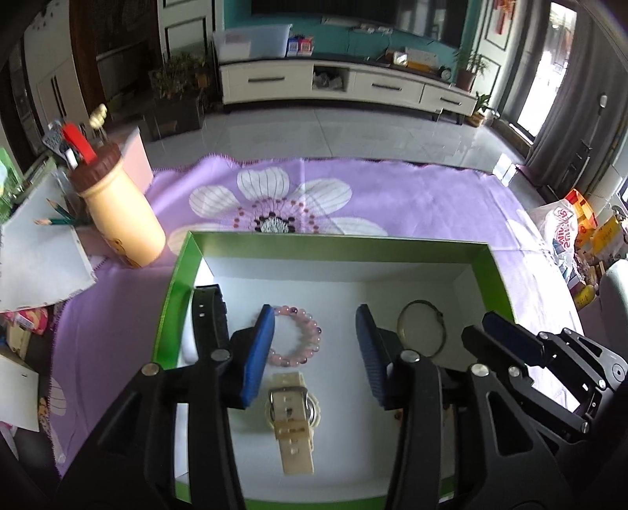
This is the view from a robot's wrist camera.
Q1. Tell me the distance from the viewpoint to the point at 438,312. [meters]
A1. Estimated at 0.221 m.

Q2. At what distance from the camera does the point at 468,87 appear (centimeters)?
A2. Roughly 145.5 cm from the viewpoint.

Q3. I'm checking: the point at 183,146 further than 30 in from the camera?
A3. yes

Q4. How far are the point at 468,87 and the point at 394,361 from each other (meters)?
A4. It comes to 2.434 m.

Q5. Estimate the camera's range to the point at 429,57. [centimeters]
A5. I'd estimate 134.2 cm.

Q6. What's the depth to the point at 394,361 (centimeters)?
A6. About 7.6 cm.

